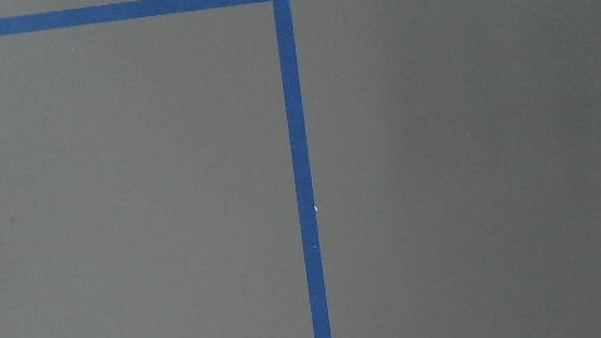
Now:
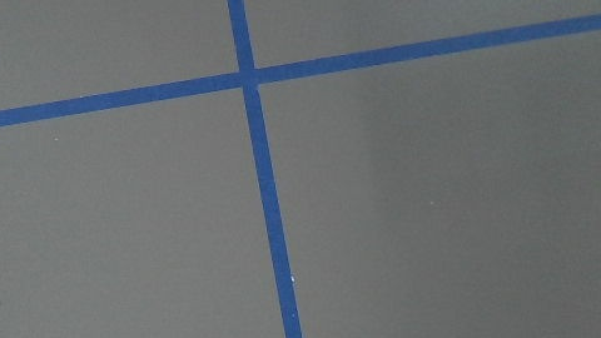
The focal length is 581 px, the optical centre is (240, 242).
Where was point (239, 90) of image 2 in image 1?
[269, 4]
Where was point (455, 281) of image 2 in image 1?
[483, 217]
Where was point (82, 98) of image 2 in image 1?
[101, 6]
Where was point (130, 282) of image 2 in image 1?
[148, 204]
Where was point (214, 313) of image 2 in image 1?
[233, 240]
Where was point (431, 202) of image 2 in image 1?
[465, 133]
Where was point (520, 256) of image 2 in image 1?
[553, 194]
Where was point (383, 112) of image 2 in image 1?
[422, 34]
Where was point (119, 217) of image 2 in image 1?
[138, 136]
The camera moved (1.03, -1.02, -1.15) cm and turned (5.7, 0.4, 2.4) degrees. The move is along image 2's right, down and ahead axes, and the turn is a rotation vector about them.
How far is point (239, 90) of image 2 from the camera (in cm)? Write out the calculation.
Same point in image 1: (269, 4)
Lens distortion: small
Without the rotation = (269, 4) rotated by (-5.7, -0.4, -2.4) degrees = (256, 68)
Parallax in y = 68 − 90 = -22 px
Pixels from centre = 68 − 242 = -174 px
Depth = (focal length × move down − pixels from centre × move ahead) ÷ parallax = (581 × (-1.02) − (-174) × (-1.15)) ÷ (-22) = (-592.62 − 200.1) ÷ (-22) = -792.72 ÷ (-22) = 36.0 cm
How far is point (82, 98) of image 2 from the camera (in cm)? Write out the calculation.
Same point in image 1: (101, 6)
Lens distortion: small
Without the rotation = (101, 6) rotated by (-5.7, -0.4, -2.4) degrees = (93, 76)
Parallax in y = 76 − 98 = -22 px
Pixels from centre = 76 − 242 = -166 px
Depth = (focal length × move down − pixels from centre × move ahead) ÷ parallax = (581 × (-1.02) − (-166) × (-1.15)) ÷ (-22) = (-592.62 − 190.9) ÷ (-22) = -783.52 ÷ (-22) = 35.6 cm
